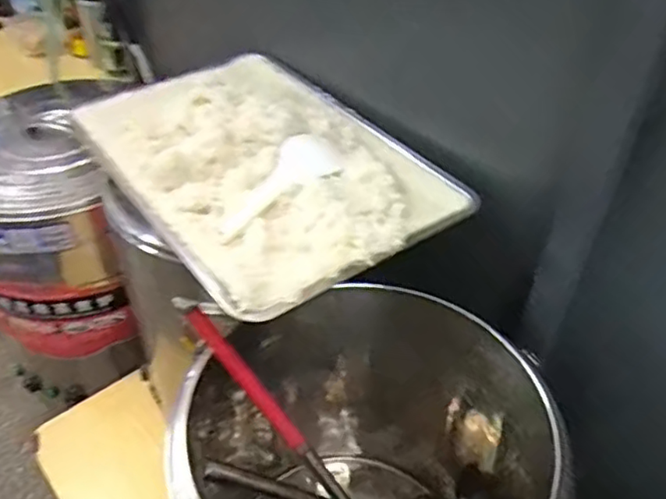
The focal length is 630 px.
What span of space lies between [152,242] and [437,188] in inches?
16.71

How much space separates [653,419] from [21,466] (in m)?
1.51

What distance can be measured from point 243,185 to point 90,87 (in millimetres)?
1025

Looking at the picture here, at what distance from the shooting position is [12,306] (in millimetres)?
1351

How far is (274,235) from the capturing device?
0.80 meters

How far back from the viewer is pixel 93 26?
183.8 centimetres

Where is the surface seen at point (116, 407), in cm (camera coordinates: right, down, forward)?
(-45.1, 32.9, 128.3)

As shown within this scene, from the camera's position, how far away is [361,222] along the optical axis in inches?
31.80

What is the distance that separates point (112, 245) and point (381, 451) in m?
0.67

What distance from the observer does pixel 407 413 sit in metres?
1.13

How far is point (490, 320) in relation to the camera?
1.06 m

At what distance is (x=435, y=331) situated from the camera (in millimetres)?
1082

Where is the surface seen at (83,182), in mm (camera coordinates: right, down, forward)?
(-498, -135, 1229)

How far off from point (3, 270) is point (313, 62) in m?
0.84

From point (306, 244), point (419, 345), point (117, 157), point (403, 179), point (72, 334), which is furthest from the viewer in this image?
point (72, 334)

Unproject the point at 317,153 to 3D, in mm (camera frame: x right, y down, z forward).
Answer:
(-23, -137, 890)

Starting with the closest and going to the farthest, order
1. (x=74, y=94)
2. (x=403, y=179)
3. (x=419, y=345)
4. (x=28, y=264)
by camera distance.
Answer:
(x=403, y=179) < (x=419, y=345) < (x=28, y=264) < (x=74, y=94)

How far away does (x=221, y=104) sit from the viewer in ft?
3.25

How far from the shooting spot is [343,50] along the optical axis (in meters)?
1.50

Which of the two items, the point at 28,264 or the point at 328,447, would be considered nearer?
the point at 328,447

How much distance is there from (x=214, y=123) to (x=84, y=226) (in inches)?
17.68

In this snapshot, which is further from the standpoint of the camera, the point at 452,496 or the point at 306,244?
the point at 452,496

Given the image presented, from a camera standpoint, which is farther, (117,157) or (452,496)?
(452,496)
